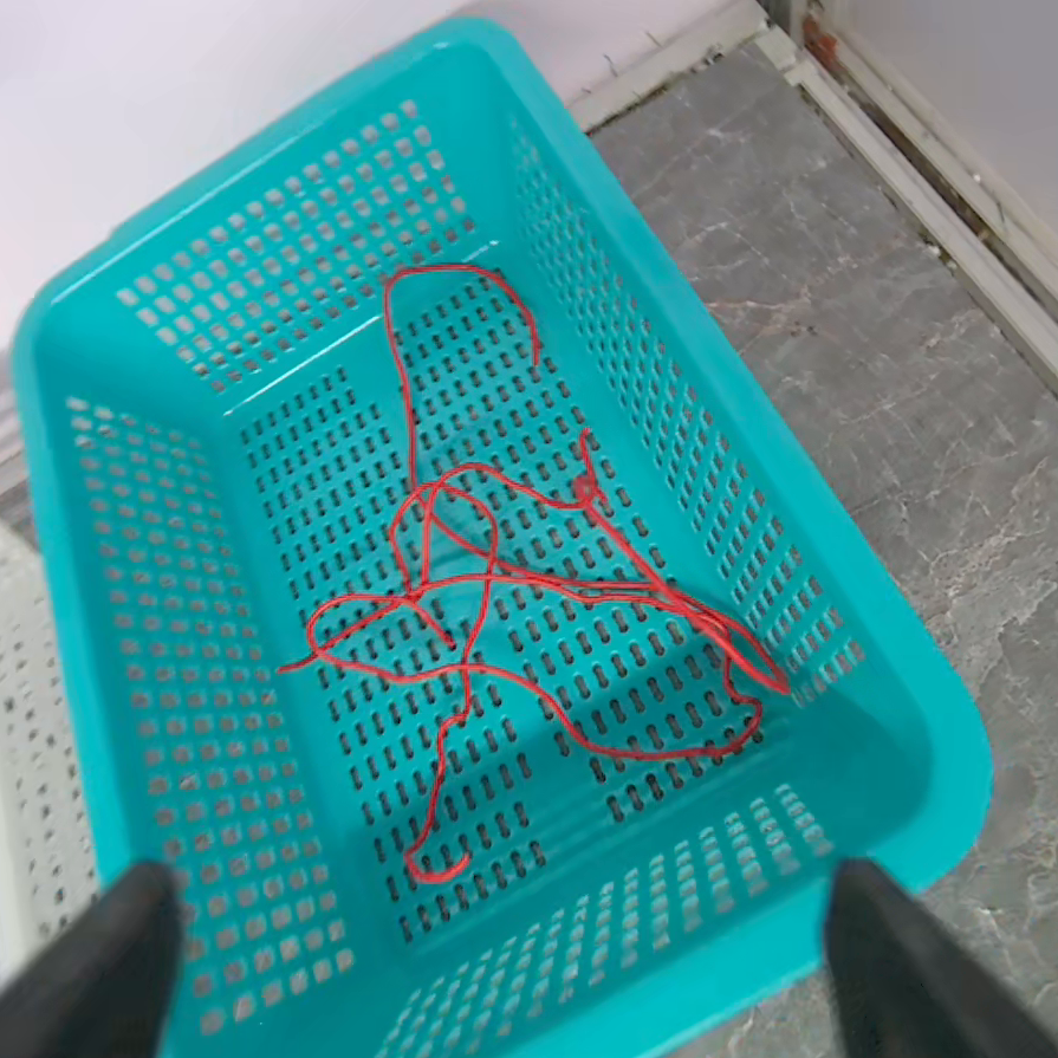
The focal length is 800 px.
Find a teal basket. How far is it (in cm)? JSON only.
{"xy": [397, 1017], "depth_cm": 28.5}
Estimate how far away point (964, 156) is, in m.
0.415
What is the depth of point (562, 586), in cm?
35.6
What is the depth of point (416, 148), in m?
0.379
